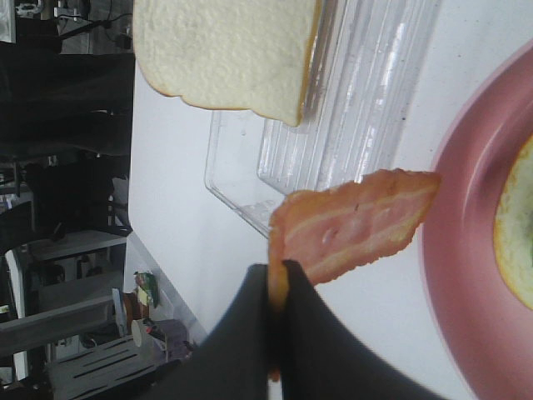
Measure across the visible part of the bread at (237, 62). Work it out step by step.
Actual span ≈ 12.4 cm
Edges: (138, 62), (309, 62)
Span in the image = 309 − 138 = 171 px
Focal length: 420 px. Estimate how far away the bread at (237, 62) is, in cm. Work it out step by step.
Distance from the camera = focal length × actual span ÷ span in the image = 420 × 12.4 ÷ 171 = 30.5 cm
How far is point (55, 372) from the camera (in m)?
1.04
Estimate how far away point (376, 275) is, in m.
0.28
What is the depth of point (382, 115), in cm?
26.3
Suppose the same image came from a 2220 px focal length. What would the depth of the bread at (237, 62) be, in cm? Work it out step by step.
Distance from the camera = focal length × actual span ÷ span in the image = 2220 × 12.4 ÷ 171 = 161.0 cm
